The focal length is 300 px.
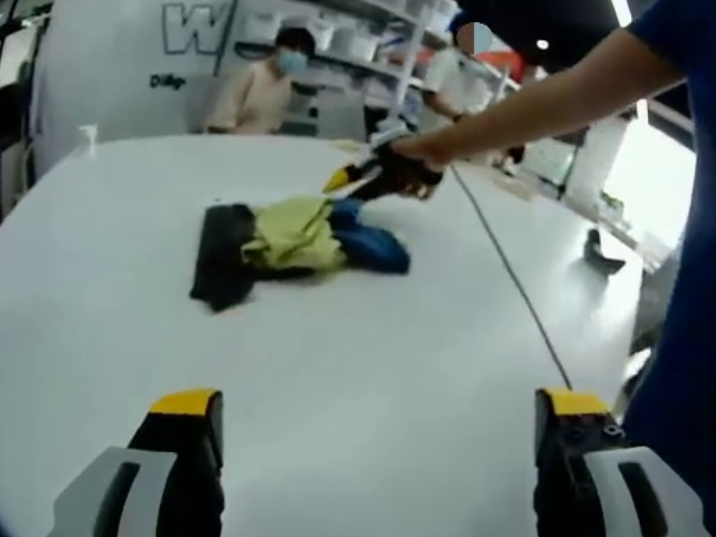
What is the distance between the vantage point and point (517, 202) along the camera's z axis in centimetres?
110.8

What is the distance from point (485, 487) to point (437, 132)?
0.480 metres

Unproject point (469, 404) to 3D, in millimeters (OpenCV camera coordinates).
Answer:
(99, 124, 237)

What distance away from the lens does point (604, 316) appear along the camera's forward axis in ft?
1.430

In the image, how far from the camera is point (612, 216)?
256.2 centimetres

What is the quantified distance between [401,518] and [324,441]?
7.8 cm

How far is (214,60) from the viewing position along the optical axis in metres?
1.833

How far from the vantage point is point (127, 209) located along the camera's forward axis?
0.368 metres

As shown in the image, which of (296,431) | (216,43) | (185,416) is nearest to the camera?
(185,416)

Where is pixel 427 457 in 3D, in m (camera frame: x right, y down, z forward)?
(0.050, 0.143, 0.188)

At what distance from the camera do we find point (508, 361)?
0.295 m

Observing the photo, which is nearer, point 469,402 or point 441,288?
point 469,402

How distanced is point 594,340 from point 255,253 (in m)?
0.516

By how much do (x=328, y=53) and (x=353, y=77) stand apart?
88.9cm

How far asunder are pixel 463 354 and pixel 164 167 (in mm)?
688

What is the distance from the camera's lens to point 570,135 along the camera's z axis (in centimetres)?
152.5

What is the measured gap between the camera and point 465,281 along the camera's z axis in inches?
16.75

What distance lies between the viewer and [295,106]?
2.414m

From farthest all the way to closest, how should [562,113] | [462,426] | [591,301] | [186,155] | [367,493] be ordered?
[186,155], [591,301], [562,113], [462,426], [367,493]

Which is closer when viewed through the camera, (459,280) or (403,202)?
(459,280)

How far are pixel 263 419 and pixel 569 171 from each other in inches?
96.31

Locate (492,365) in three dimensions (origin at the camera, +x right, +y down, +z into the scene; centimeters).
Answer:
(14.4, 10.5, 28.5)
